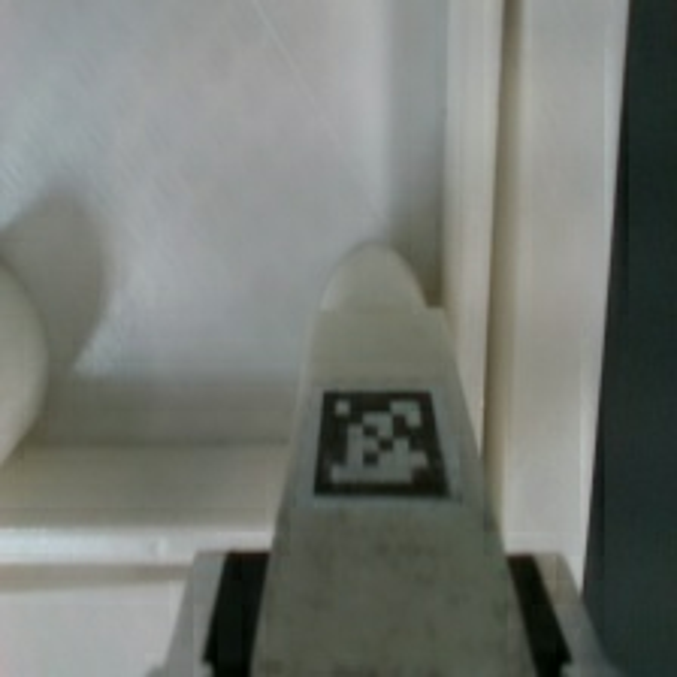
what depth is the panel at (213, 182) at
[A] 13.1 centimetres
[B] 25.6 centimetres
[A] 13.1 centimetres
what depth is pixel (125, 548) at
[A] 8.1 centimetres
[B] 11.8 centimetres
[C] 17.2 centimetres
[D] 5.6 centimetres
[B] 11.8 centimetres
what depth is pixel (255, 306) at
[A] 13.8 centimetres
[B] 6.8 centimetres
[A] 13.8 centimetres
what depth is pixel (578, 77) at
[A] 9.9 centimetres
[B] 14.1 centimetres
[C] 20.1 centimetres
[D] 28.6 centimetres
[A] 9.9 centimetres
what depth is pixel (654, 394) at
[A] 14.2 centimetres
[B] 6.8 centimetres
[A] 14.2 centimetres
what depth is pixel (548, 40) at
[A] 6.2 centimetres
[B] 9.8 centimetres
[B] 9.8 centimetres
